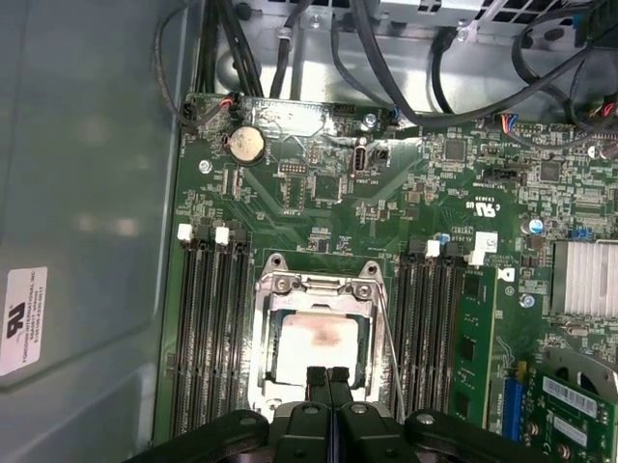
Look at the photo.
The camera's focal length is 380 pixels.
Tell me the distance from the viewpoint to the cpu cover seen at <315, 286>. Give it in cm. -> 21.7 centimetres
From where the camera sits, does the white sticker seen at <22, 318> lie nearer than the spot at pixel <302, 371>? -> yes
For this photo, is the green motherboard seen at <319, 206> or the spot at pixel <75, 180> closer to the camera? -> the spot at pixel <75, 180>
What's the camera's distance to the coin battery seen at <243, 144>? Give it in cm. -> 21.9 centimetres
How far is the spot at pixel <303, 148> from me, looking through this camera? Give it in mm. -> 225 millimetres
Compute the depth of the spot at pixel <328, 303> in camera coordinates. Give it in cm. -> 21.5 centimetres
